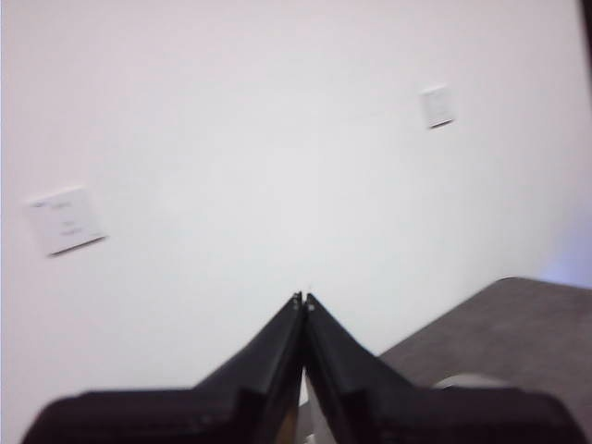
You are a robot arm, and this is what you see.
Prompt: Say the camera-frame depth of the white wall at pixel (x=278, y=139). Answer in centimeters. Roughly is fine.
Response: 88 cm

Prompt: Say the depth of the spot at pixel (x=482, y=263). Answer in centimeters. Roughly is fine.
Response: 118 cm

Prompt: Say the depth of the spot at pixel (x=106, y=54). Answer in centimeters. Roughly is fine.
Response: 73 cm

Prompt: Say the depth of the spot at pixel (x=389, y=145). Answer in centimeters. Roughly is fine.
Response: 101 cm

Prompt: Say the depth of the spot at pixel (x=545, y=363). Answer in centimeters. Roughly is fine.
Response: 83 cm

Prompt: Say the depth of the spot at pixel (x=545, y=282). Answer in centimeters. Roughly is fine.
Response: 113 cm

